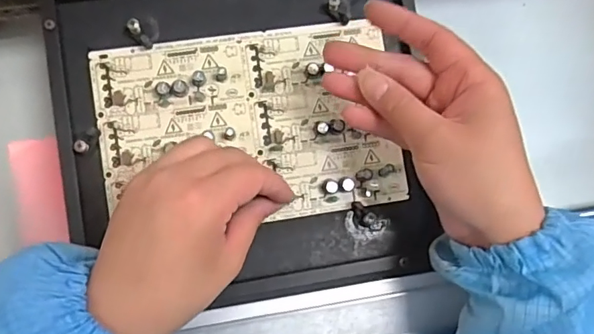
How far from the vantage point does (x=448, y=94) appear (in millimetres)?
286

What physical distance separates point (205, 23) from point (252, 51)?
4.0 cm

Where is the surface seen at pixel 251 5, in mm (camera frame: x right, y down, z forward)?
(-33, -117, 360)

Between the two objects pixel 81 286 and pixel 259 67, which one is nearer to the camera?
pixel 81 286

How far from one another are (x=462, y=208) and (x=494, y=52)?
12.00 inches

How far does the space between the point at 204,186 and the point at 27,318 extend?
0.352 feet

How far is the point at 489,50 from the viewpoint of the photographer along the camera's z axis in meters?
0.510

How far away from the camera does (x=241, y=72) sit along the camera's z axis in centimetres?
35.5

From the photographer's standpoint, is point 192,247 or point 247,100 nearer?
point 192,247

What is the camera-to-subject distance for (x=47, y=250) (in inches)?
11.37

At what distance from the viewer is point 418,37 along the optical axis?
29.5cm

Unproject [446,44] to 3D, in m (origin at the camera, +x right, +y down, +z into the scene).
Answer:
(0.087, -0.071, 0.287)

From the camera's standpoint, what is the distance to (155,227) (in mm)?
263

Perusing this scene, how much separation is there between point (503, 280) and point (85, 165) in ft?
0.893

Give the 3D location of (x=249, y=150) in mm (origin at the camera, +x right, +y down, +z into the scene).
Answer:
(-34, -12, 352)

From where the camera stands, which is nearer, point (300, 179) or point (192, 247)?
point (192, 247)

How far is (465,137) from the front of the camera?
0.264 m

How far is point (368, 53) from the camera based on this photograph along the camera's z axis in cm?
30.4

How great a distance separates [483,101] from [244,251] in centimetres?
16.6

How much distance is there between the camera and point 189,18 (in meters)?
0.355

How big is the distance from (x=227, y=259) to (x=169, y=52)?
0.510ft
